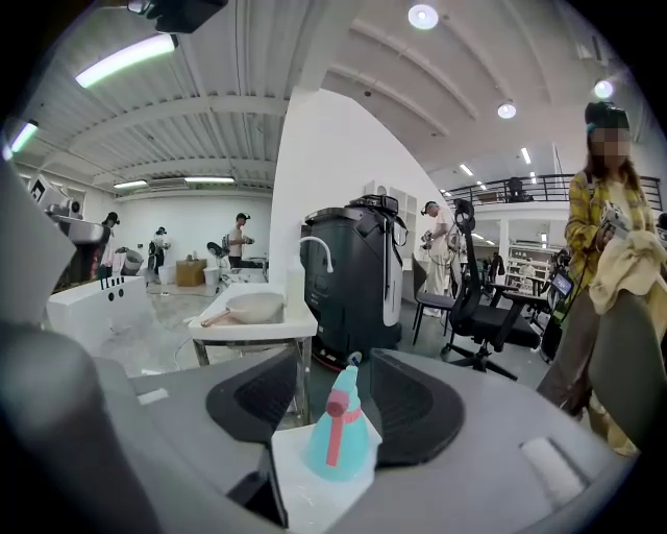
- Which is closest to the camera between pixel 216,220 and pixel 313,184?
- Going with pixel 313,184.
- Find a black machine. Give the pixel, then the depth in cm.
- 354,282, 91.6 cm
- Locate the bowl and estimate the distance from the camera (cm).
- 253,306, 69.8 cm
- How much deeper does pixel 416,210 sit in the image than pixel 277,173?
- 146.5 cm farther.
